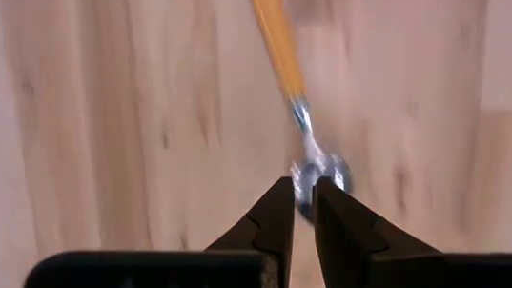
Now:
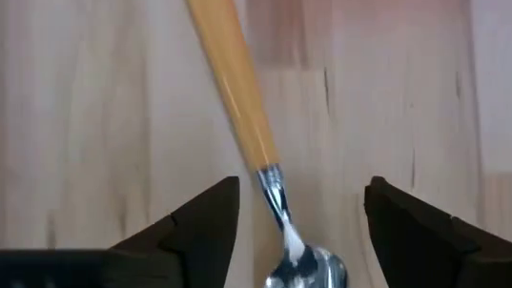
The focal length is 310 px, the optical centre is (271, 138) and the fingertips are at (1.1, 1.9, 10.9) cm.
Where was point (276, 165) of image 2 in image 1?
[303, 95]
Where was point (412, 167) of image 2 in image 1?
[413, 102]
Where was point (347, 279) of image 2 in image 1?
[351, 182]
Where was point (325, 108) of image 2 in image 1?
[344, 53]
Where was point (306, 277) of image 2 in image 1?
[319, 170]
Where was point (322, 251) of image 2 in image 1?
[334, 157]
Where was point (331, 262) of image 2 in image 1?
[340, 166]
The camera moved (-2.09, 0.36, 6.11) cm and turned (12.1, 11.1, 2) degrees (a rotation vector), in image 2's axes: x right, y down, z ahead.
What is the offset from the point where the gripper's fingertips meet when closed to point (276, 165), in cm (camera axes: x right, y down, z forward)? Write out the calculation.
Same point in image 1: (303, 95)
Lens distortion: small
Corrected for the turn = (303, 95) rotated by (-12.1, -11.1, -2) degrees = (242, 161)
Parallax in x = 242 - 276 = -34 px
Pixels from centre = 242 - 271 = -29 px
Depth = (focal length × move right - pixels from centre × move ahead) / parallax = (310 × (-2.09) - (-29) × 6.11) / (-34) = (-647.9 - (-177.19)) / (-34) = -470.71 / (-34) = 13.8 cm
Right of the camera = (x - centre x) × depth / focal length = (276 - 271) × 13.8 / 310 = 0.2 cm
Down from the camera = (y - centre y) × depth / focal length = (165 - 138) × 13.8 / 310 = 1.2 cm
Offset = (right, down, depth) - fingertips = (0.2, 1.2, 13.8) - (1.1, 1.9, 10.9) = (-0.9, -0.7, 2.9) cm
Between the fingers? no
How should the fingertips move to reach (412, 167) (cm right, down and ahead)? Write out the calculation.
Same point in image 1: (413, 102)
Lens distortion: small
Corrected for the turn = (413, 102) rotated by (-12.1, -11.1, -2) degrees = (345, 165)
Parallax in x = 345 - 412 = -67 px
Pixels from centre = 345 - 271 = 74 px
Depth = (focal length × move right - pixels from centre × move ahead) / parallax = (310 × (-2.09) - 74 × 6.11) / (-67) = (-647.9 - 452.14) / (-67) = -1100.04 / (-67) = 16.4 cm
Right of the camera = (x - centre x) × depth / focal length = (412 - 271) × 16.4 / 310 = 7.5 cm
Down from the camera = (y - centre y) × depth / focal length = (167 - 138) × 16.4 / 310 = 1.5 cm
Offset = (right, down, depth) - fingertips = (7.5, 1.5, 16.4) - (1.1, 1.9, 10.9) = (6.4, -0.4, 5.5) cm
Between the fingers? no
